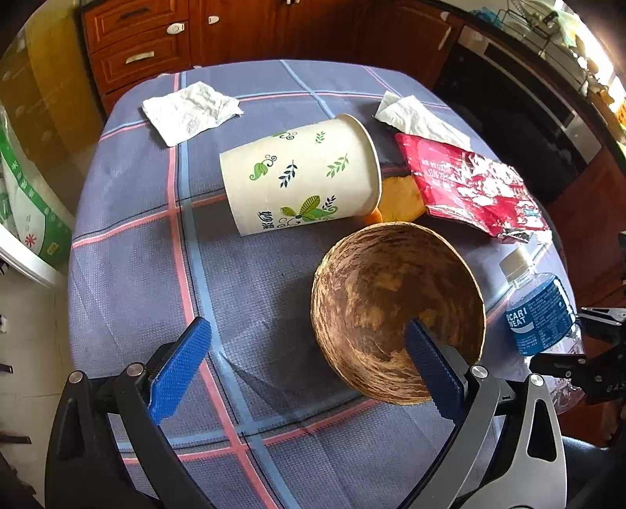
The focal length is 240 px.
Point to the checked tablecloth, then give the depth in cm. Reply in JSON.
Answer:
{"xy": [129, 282], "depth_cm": 12.6}

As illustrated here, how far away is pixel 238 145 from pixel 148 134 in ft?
0.352

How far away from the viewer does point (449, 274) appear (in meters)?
0.127

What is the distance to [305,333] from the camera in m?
0.132

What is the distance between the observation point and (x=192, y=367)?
8.7 cm

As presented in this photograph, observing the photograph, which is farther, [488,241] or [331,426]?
[488,241]

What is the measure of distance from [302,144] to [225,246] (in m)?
0.079

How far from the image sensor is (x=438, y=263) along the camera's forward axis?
130mm

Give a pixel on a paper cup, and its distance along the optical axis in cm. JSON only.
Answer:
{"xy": [301, 175], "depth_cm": 11.4}

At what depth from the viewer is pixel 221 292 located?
0.135 meters

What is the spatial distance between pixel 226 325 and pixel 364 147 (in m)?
0.123

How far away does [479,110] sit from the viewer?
0.534 m

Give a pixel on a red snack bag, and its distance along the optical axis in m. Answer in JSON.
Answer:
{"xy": [466, 183], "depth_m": 0.175}

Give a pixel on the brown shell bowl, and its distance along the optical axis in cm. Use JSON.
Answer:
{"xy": [394, 308], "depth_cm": 13.9}

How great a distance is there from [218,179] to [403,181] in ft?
0.472

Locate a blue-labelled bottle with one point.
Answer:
(538, 308)

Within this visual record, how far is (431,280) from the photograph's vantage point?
0.134 meters

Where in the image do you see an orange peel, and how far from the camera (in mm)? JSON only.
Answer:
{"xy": [400, 197], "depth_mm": 169}

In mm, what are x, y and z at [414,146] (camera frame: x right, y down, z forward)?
(96, -96, 182)

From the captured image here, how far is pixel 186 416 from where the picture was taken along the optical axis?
0.099 m

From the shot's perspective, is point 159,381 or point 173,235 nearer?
point 159,381

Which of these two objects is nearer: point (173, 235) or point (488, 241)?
point (173, 235)

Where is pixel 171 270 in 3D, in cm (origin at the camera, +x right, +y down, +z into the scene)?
(-8.5, 1.0, 13.5)
